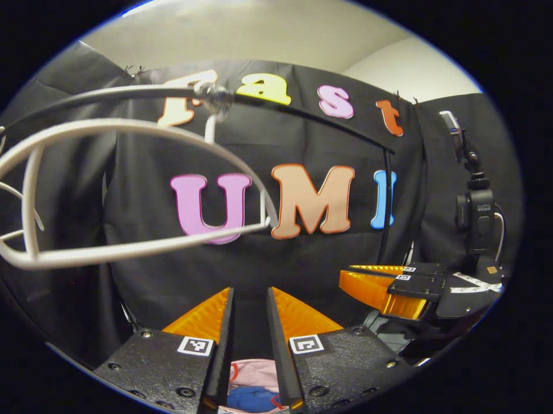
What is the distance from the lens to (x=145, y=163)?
591 millimetres

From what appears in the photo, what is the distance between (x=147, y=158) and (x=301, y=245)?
2.414 ft

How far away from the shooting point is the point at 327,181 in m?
0.689

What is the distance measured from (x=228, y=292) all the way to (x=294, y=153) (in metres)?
0.629

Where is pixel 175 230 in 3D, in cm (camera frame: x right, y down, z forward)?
(-38.2, 10.4, 61.9)

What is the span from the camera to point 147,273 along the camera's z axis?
562 mm

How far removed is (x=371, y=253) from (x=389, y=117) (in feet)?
2.814

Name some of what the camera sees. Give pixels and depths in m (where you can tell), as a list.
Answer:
- pink hamper (252, 371)
- white hanger (122, 190)
- blue clothes (249, 398)
- rail (318, 115): 0.246 m

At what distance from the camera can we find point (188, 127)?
60.5cm

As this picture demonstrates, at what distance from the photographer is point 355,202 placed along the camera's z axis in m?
0.736

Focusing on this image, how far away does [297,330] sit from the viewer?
0.084 meters

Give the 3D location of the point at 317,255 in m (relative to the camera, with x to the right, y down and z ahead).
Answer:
(0.166, 0.217, 0.699)

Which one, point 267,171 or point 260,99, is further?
point 267,171

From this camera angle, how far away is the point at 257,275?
650 mm

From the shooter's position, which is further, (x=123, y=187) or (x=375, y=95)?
(x=375, y=95)

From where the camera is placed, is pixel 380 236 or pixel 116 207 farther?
pixel 380 236

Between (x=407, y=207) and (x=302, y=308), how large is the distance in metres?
0.864

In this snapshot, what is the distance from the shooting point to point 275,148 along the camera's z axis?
66.1 cm
